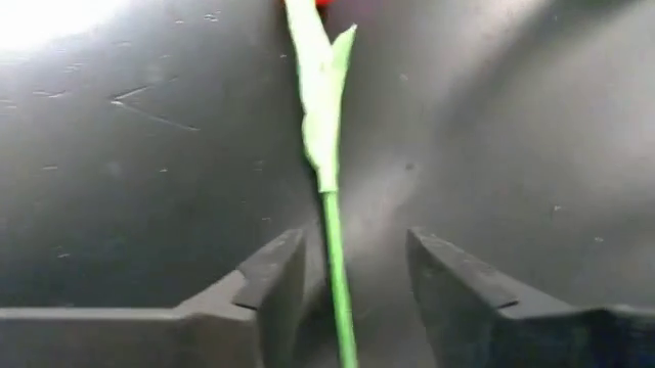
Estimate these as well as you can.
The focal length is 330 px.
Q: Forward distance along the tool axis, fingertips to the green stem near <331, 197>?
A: About 3.4 centimeters
